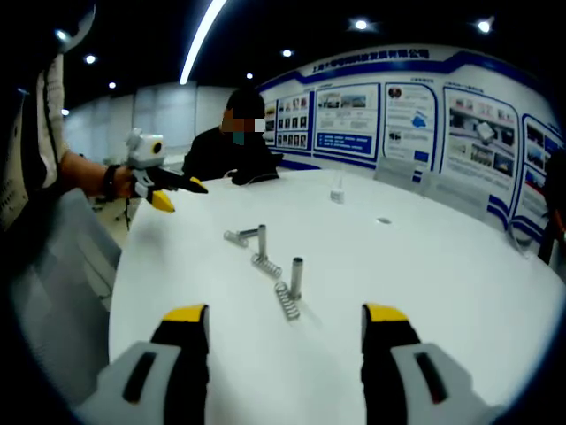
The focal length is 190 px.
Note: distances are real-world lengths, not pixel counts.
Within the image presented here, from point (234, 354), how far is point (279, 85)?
14.193 feet

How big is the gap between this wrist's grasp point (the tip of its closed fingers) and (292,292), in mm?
89

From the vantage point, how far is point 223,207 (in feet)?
1.609

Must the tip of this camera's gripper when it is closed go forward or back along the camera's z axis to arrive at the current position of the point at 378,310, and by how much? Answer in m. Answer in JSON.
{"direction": "back", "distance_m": 0.042}

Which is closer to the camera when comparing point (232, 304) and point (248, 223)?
point (232, 304)

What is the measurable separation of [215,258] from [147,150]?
0.236m

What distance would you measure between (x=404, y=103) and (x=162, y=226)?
239.6cm

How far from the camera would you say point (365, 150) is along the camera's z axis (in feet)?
7.078

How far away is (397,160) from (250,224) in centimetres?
188.9

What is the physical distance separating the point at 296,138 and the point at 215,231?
321.5 centimetres

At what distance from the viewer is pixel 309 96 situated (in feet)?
8.739

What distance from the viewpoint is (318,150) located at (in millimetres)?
2838

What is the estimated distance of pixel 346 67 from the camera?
76.16 inches

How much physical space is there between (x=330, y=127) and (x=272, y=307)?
9.306 feet

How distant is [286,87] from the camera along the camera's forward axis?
3060 mm

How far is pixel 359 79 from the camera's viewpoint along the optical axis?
72.72 inches

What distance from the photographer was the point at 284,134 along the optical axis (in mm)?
3444

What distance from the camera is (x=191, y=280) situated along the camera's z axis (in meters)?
0.226

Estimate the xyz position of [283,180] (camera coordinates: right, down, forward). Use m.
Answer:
(-0.013, -0.175, 0.824)

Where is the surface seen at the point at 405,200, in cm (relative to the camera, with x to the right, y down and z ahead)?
(49.9, -7.8, 66.4)

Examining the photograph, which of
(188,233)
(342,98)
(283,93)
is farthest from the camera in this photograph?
(283,93)

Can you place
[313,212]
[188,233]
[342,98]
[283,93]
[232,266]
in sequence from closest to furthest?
[232,266] → [188,233] → [313,212] → [342,98] → [283,93]

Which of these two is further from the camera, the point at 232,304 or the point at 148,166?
the point at 148,166

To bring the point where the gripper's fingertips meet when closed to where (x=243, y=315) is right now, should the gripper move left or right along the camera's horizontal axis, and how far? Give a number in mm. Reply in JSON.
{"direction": "left", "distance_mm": 52}

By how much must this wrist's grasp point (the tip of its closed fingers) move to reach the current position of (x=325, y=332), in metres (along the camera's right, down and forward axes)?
(0.037, 0.057, 0.042)

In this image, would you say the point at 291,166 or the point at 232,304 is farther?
the point at 291,166

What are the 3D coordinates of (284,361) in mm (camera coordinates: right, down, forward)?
(-2, 131, 135)
